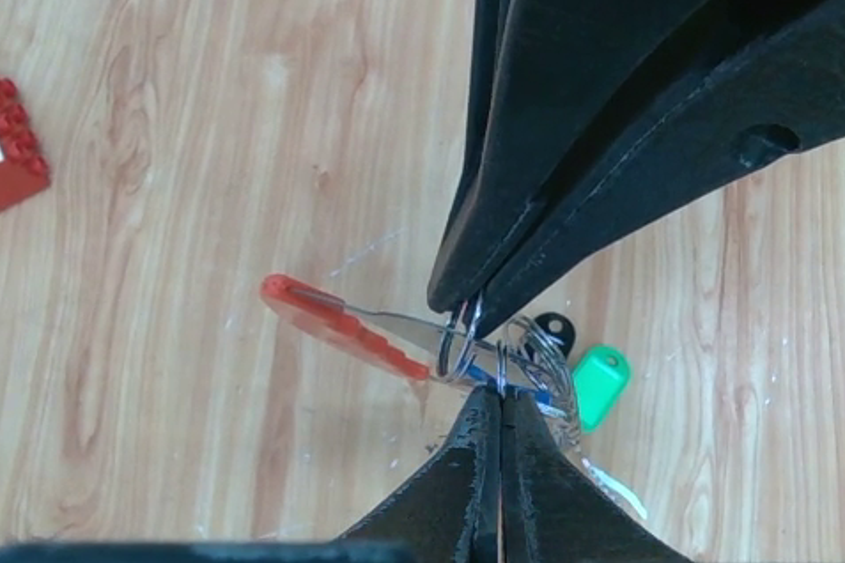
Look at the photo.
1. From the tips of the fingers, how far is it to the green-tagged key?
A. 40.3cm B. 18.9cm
B. 18.9cm
